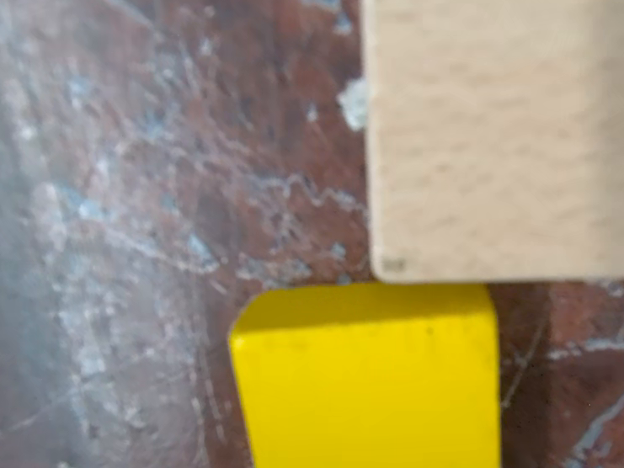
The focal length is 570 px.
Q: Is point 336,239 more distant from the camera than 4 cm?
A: Yes.
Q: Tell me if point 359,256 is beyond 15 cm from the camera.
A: No.
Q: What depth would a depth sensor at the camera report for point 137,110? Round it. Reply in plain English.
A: The camera's distance to point 137,110 comes out to 8 cm.
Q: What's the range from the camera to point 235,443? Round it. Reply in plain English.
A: In this image, the depth of point 235,443 is roughly 8 cm.
